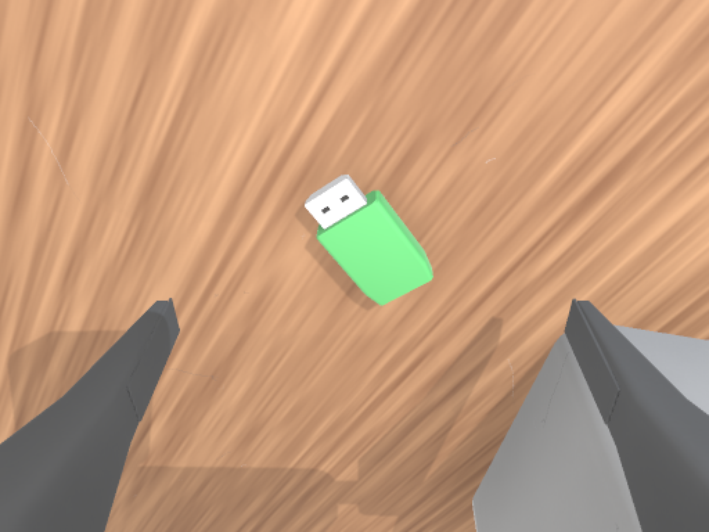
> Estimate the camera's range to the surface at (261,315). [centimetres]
I'd estimate 17.6cm.
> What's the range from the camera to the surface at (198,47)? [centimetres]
It's about 12.9cm away.
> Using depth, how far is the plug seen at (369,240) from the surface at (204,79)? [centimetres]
Roughly 5.7cm in a straight line.
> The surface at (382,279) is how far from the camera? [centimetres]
Estimated at 15.6cm.
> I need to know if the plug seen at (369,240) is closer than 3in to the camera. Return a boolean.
False
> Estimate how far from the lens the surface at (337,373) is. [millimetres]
Close to 190mm.
